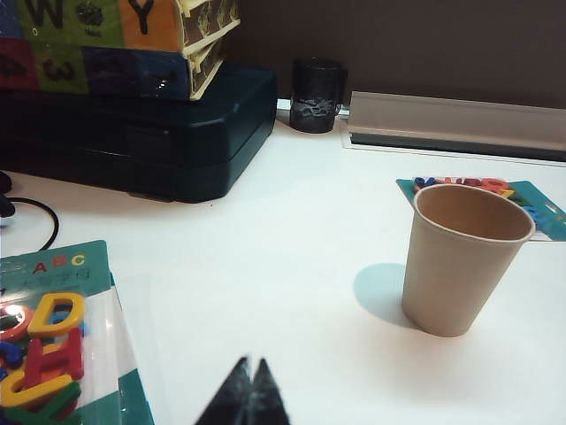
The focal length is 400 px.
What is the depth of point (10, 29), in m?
0.381
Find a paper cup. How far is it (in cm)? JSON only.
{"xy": [447, 281], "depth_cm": 26.7}
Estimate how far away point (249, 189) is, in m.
0.465
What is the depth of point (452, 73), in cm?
66.1
